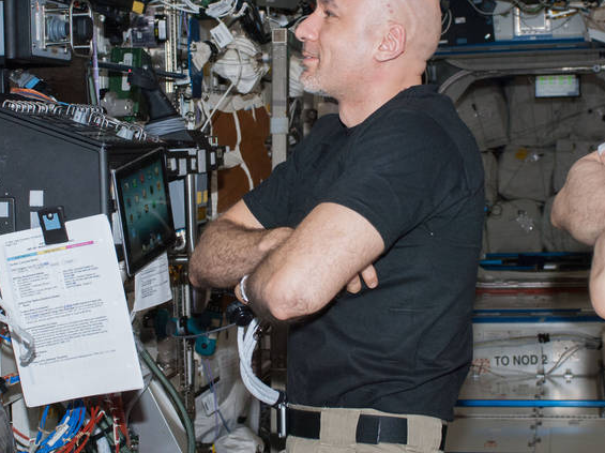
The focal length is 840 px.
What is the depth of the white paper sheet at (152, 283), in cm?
314.1
